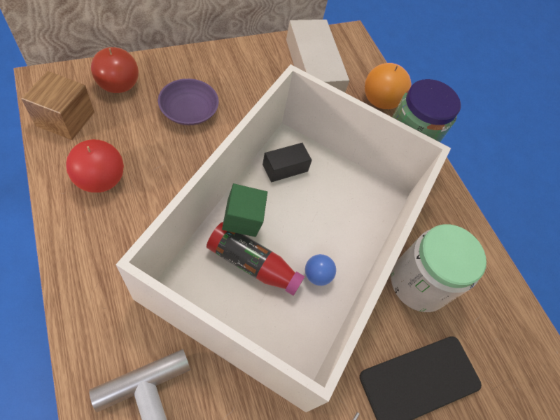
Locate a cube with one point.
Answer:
(245, 210)

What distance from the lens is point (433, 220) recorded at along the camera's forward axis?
27.40 inches

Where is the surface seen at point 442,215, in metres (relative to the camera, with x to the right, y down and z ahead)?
(0.258, 0.009, 0.703)

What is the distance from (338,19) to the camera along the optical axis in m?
2.113

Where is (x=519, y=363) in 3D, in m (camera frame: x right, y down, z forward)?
(0.326, 0.209, 0.601)

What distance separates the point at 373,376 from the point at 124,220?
39.8 cm

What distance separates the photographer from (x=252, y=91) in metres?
0.778

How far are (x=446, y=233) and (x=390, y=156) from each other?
0.166m

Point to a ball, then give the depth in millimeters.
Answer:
(320,269), 582 millimeters

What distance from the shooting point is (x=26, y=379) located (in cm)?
119.6

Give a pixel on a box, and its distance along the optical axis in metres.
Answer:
(316, 52), 0.782 metres

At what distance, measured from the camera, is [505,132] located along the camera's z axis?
189.6 centimetres

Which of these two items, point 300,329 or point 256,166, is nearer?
point 300,329

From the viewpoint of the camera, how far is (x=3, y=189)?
1457 mm

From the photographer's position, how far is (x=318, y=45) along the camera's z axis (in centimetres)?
79.1

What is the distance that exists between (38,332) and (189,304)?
102.6 cm

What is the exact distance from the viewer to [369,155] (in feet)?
2.285

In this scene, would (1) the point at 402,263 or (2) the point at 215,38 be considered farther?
(2) the point at 215,38

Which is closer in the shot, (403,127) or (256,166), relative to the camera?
(403,127)

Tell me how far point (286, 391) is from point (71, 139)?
486mm
